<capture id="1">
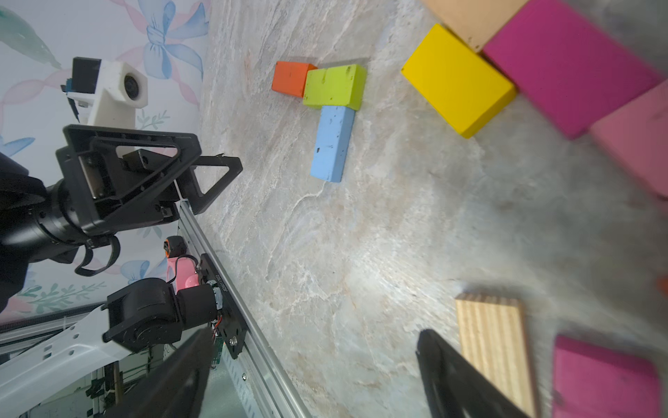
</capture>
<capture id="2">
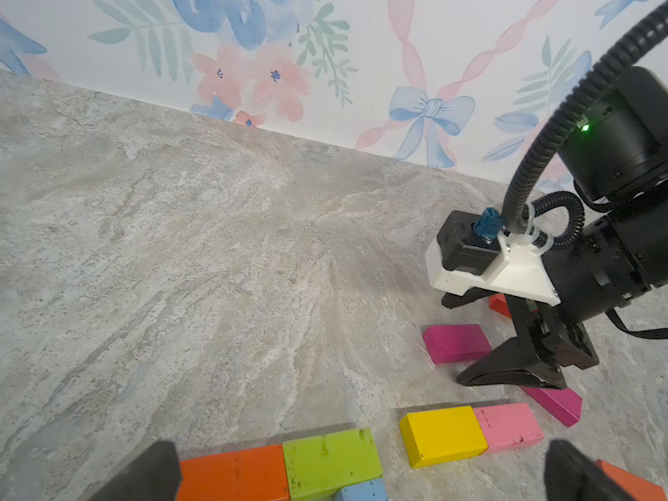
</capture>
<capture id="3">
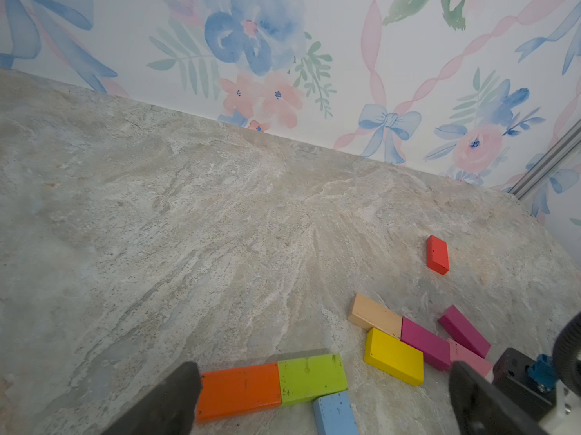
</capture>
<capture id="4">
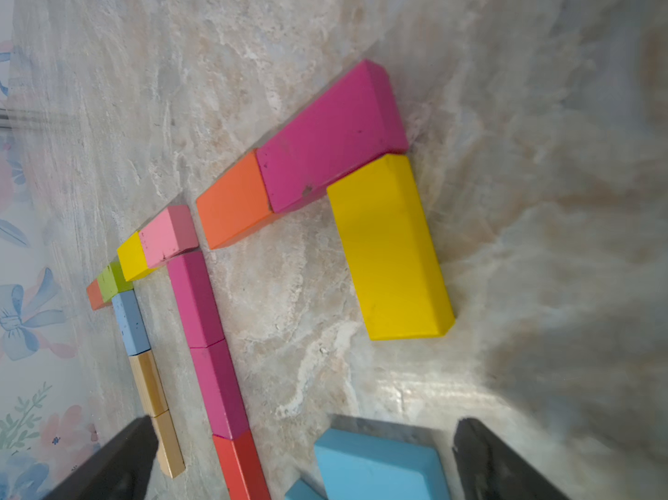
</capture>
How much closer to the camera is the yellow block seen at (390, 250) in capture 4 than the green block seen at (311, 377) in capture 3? 4.5 inches
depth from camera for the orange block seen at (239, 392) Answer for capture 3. 7.7 inches
